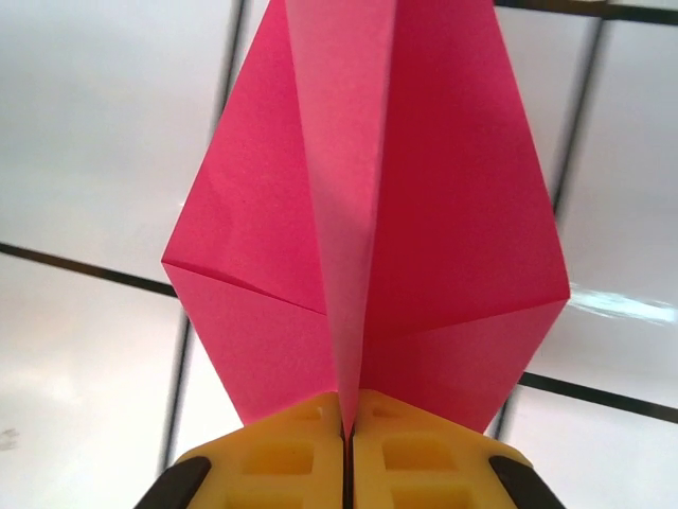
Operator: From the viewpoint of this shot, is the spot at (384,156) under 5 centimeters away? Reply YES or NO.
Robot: NO
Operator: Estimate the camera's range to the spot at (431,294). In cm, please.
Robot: 9.3 centimeters
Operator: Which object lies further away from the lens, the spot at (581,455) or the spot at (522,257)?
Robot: The spot at (581,455)
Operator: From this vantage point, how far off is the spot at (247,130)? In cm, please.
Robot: 9.6 centimeters
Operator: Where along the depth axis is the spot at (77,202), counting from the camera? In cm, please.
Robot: 13.9 centimeters
